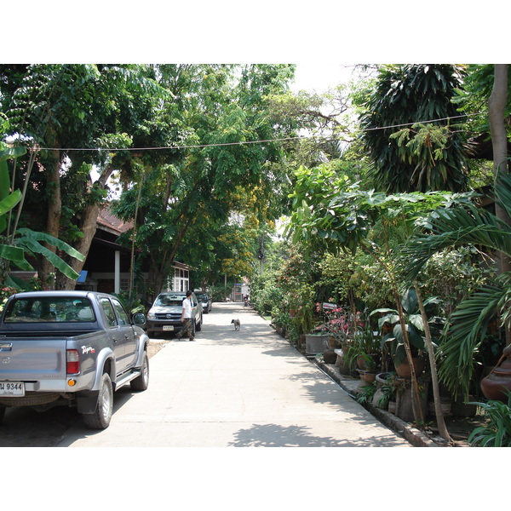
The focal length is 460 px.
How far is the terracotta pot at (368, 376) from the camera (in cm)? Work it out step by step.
Edges: (358, 372), (375, 376)
Actual size ≈ 32.3 cm
Apparent size = √((375 - 358)² + (376 - 372)²) = 17 px
Depth = focal length · actual size / apparent size = 460 · 32.3 / 17 = 874.0 cm
